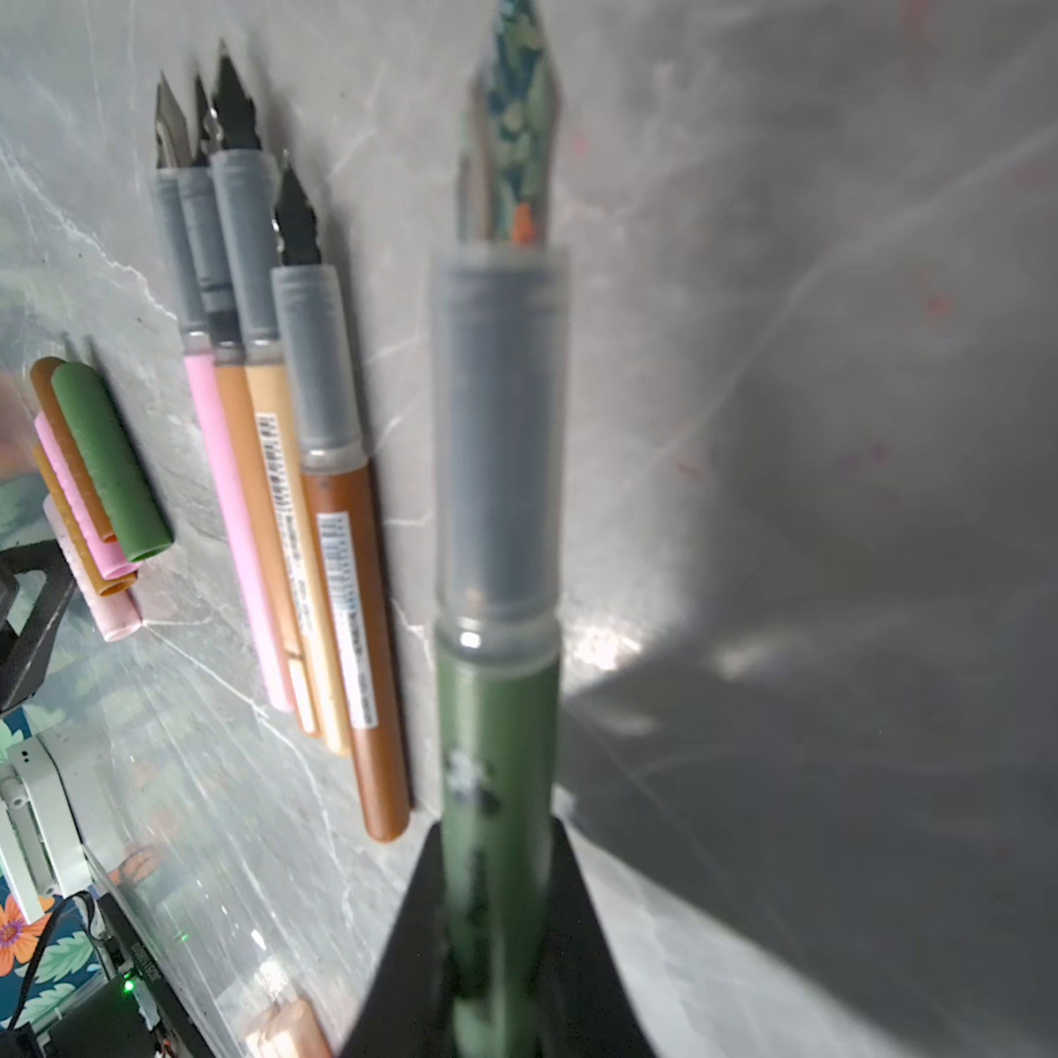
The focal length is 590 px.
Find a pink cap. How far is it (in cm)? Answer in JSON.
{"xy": [113, 563], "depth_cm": 19.7}
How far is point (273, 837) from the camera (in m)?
0.201
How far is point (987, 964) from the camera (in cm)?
6.4
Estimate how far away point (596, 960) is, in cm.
6.6
